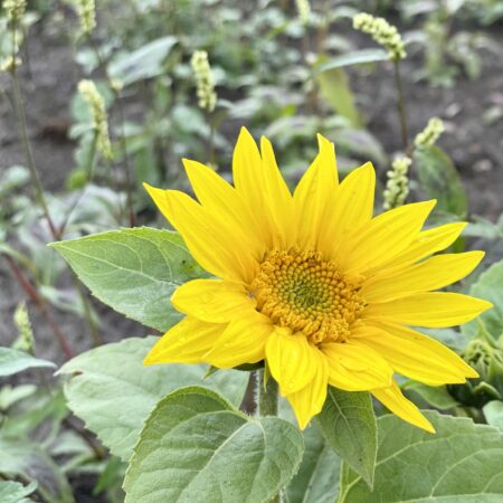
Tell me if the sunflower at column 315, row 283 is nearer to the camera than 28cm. No.
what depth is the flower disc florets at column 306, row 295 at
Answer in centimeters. 46.3cm.
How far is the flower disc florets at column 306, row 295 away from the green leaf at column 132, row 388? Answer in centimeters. 10.6cm.
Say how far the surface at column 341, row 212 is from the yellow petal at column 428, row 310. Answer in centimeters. 5.1cm.
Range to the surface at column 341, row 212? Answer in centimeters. 46.6cm.
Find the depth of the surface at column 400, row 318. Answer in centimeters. 46.1cm.
